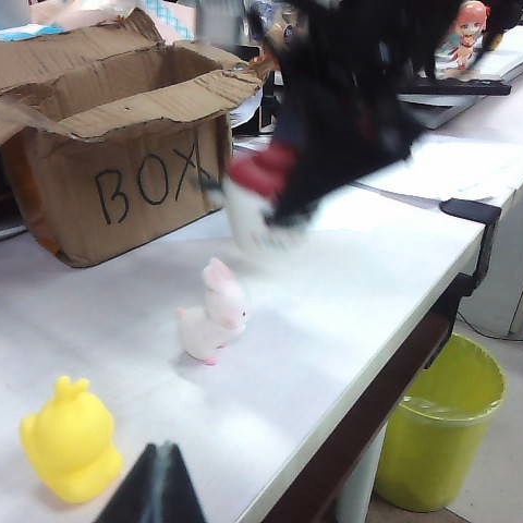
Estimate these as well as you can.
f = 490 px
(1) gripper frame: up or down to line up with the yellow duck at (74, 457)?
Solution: It's down.
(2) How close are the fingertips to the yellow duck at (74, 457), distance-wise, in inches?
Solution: It measures 6.1 inches.
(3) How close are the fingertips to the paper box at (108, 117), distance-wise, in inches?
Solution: It measures 11.7 inches.
